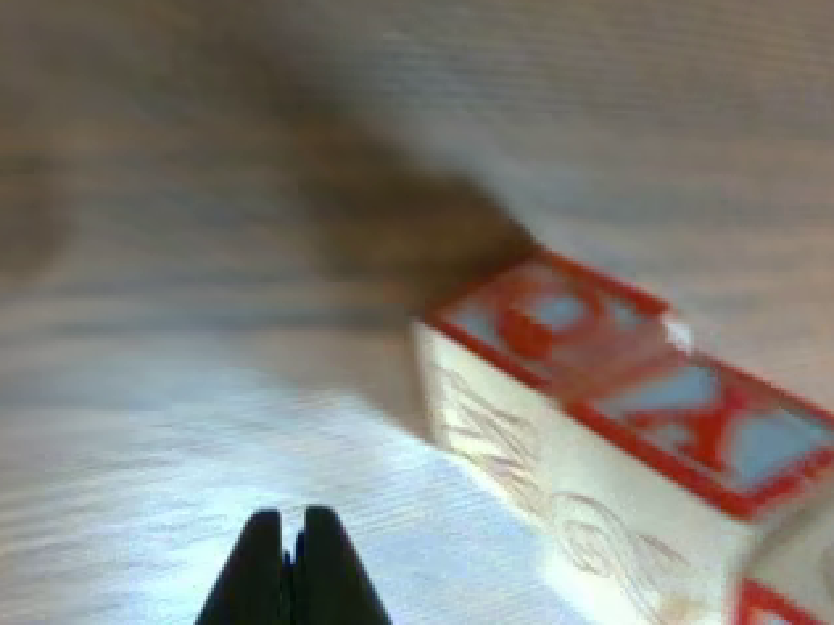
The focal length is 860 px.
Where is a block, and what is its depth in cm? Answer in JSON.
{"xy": [695, 457], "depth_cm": 10.5}
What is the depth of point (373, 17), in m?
0.12
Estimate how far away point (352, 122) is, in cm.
12.5
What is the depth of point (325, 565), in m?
0.08
